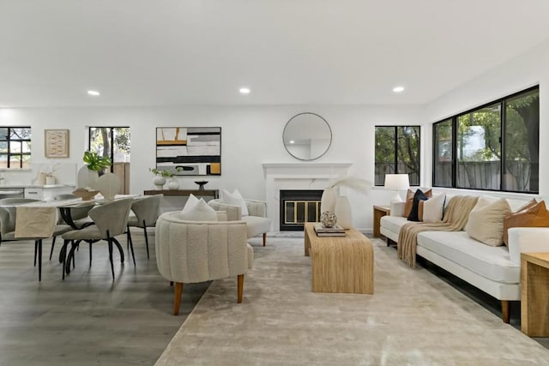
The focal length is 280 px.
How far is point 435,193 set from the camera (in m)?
5.03

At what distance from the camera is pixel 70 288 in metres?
2.70

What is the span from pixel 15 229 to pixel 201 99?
3.32 m

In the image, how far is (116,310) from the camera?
2.24m

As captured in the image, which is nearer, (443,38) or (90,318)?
(90,318)

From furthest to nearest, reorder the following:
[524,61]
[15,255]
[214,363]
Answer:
[15,255] > [524,61] > [214,363]

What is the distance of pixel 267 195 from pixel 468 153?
11.2 ft

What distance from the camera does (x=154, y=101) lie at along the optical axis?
533 centimetres

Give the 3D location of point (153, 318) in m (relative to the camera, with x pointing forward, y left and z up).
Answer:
(2.11, 0.90, -1.01)

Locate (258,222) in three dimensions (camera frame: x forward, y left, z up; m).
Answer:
(4.09, 0.23, -0.57)

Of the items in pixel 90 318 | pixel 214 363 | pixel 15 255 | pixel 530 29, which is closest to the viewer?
pixel 214 363

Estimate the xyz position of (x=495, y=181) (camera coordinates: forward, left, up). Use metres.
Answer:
(3.84, -3.00, 0.02)

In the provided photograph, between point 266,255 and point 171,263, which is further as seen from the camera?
point 266,255

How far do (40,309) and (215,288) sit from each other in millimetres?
1385

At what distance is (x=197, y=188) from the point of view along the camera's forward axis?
18.5 feet

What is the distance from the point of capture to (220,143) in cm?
563

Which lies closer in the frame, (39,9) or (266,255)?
(39,9)

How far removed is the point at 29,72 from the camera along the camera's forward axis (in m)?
3.85

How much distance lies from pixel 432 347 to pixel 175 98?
5050 millimetres

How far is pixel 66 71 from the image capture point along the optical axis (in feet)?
12.6

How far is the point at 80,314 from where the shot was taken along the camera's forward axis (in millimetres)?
2182

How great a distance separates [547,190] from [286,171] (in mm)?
3630

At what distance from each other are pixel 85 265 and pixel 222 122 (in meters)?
3.37
